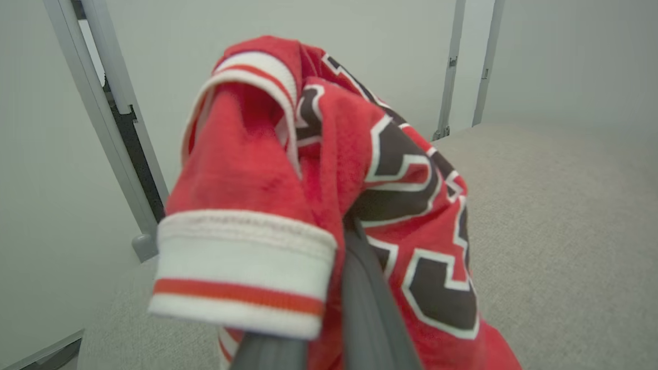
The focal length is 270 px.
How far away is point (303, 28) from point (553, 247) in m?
0.621

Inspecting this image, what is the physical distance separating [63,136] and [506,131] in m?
0.890

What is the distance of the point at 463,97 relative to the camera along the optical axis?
1079 millimetres

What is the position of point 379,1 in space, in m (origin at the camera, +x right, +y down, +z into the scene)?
(0.136, -0.492, 0.716)

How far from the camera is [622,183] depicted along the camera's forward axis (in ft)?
1.350

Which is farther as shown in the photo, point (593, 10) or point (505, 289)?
point (593, 10)

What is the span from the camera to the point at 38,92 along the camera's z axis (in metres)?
0.391

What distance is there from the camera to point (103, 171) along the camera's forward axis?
484mm

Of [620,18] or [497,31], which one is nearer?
[620,18]

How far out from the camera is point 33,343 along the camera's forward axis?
495 mm

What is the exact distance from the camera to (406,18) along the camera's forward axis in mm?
795

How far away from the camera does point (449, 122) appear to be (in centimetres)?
117.1

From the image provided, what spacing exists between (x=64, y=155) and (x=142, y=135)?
123mm

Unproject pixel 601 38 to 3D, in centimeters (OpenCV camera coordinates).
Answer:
(72.1, -38.9, 67.3)

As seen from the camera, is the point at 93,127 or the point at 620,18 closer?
the point at 93,127

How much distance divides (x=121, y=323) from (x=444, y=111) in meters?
1.185

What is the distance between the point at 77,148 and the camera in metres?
0.447

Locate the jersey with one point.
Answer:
(331, 168)
